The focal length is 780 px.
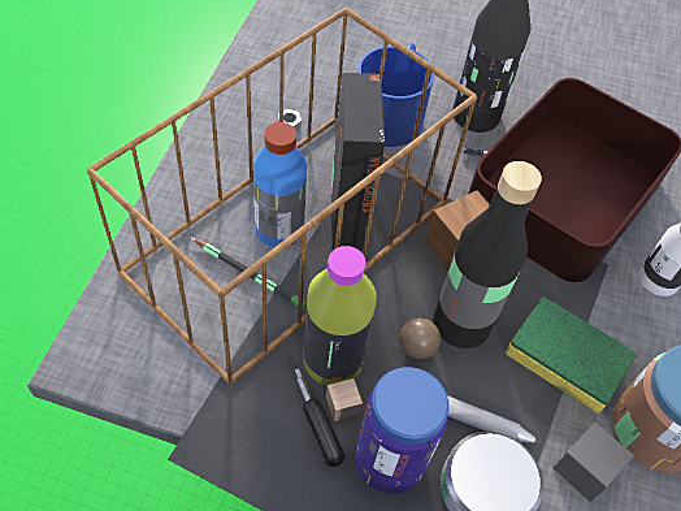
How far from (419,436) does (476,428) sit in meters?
0.17

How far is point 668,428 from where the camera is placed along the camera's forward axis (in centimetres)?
66.1

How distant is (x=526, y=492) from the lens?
66.6 centimetres

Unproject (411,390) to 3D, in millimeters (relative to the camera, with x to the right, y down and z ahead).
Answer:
(55, 105, 605)

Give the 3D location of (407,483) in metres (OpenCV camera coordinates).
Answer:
(0.058, 0.196, 0.667)

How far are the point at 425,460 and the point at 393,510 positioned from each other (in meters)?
0.08

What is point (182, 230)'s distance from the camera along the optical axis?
2.731 ft

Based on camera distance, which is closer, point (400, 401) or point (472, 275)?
point (400, 401)

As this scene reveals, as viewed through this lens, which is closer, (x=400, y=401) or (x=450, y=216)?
(x=400, y=401)

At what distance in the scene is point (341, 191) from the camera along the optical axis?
75.5cm

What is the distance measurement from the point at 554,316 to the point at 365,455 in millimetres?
253

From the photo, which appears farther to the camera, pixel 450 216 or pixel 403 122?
pixel 403 122

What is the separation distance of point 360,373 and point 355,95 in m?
0.27

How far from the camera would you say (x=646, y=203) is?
90.8cm

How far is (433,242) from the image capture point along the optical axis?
834 mm

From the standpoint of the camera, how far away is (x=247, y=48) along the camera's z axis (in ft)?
3.31

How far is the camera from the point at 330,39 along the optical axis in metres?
1.03
